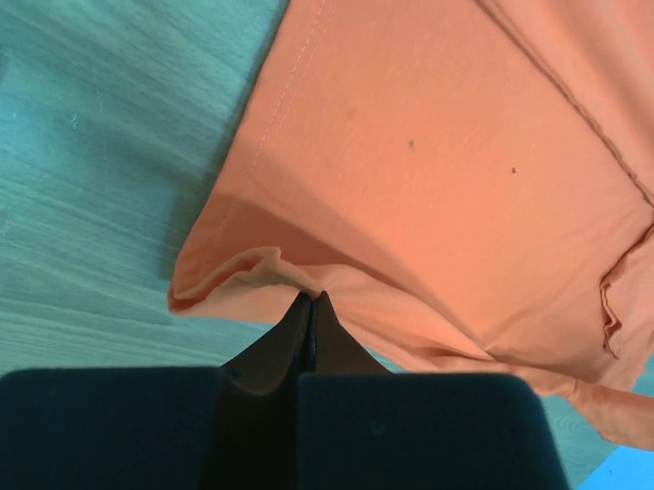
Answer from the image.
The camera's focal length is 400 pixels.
Query: How far off is the surface at (155, 281) from whoever took this picture? Reply in plain English.
Result: It's roughly 19.4 cm from the lens.
Query: The surface at (573, 361) vs the surface at (387, 182): is the first one farther from the camera? (Y/N)
Result: Y
Query: What's the z-distance of the surface at (351, 218) from the camera? Reply in plain English.
Result: 22.2 cm from the camera.
Query: What depth would a depth sensor at the camera report for the surface at (575, 316)? Reply in plain English.
Result: I'd say 38.4 cm.
Query: how far is the surface at (573, 361) from the surface at (575, 316) in real life
Reply in plain English.
Result: The distance is about 8.0 cm.
